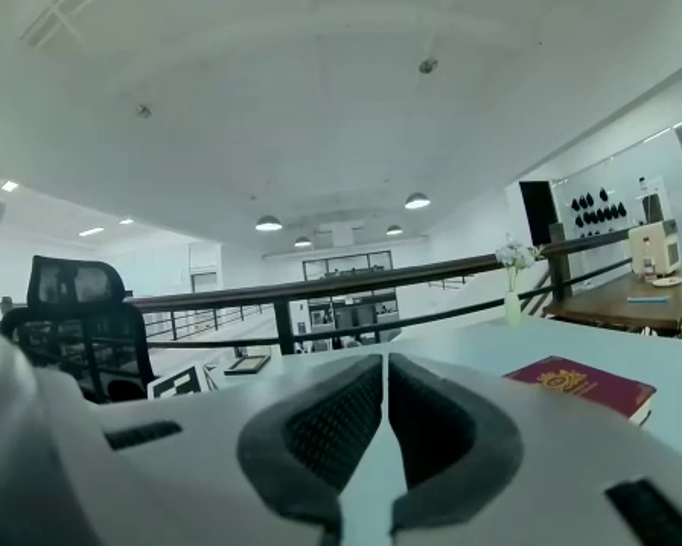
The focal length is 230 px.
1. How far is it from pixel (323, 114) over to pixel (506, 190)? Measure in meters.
3.24 metres
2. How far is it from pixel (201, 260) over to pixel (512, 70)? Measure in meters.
6.98 metres
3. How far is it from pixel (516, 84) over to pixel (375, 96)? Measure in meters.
1.93 metres
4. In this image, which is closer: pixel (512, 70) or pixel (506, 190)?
Pixel (512, 70)
